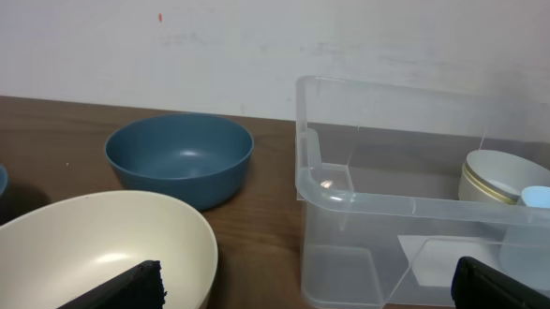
**Question:** Looking at the gripper, is the dark blue round bowl at pixel (178, 154) off to its left or its right?
**Answer:** left

**Question:** In the direction the gripper is pointing, how far off is the dark blue round bowl at pixel (178, 154)? I need it in cm. Just the number.
**Answer:** 33

**Question:** In image terms, is the white bowl at pixel (84, 238) left of the end effector?
**Answer:** yes

